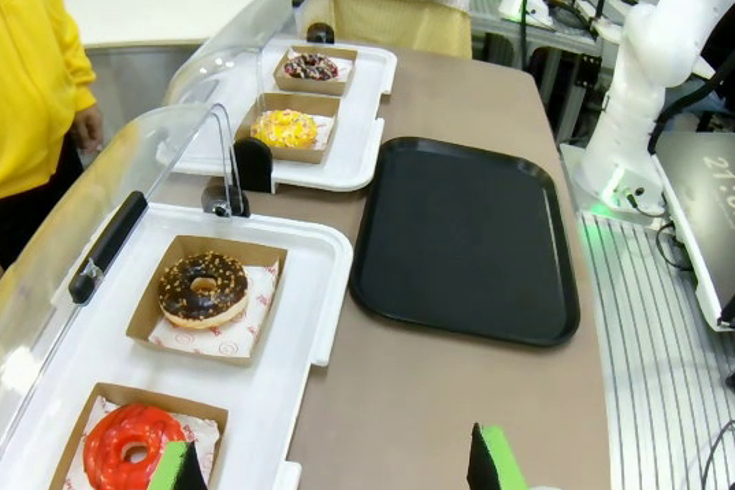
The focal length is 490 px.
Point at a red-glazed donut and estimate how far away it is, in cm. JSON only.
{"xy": [134, 426], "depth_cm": 39.5}
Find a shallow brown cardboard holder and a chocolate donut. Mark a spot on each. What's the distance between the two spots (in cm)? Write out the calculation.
Shallow brown cardboard holder: pixel (119, 394), depth: about 42.8 cm
Chocolate donut: pixel (204, 289), depth: about 49.2 cm
Offset in the image plane: about 12.0 cm
Depth offset = 49.2 - 42.8 = 6.4 cm
Total distance = sqrt(offset in the image plane^2 + depth offset^2) = sqrt(12.0^2 + 6.4^2) = 13.6 cm
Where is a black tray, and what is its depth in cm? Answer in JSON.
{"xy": [463, 247], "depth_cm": 58.0}
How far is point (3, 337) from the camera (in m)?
0.28
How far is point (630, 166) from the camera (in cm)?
78.2
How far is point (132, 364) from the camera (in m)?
0.47
